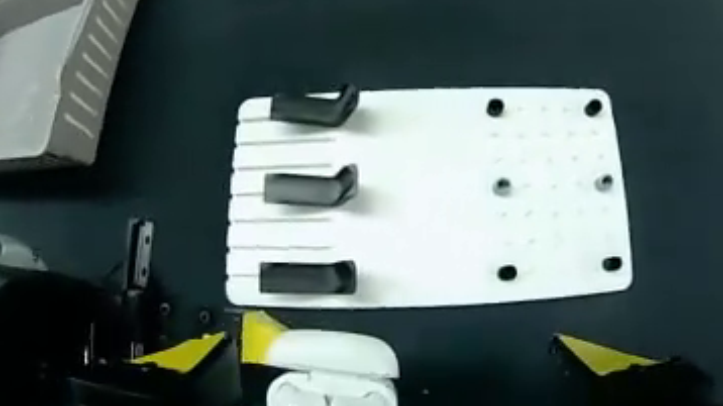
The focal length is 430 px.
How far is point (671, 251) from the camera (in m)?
0.285
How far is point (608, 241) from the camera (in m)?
0.283
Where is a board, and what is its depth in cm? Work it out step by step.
Pixel: (427, 198)
Opposite edges: (425, 89), (430, 305)
Size in pixels = √((430 - 425)² + (305 - 89)²) = 216 px
Physical size ≈ 15.9 cm
Depth = focal length × physical size / size in pixels = 430 × 15.9 / 216 = 31.7 cm
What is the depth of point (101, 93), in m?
0.340
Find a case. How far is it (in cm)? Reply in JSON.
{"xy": [330, 400], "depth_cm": 14.2}
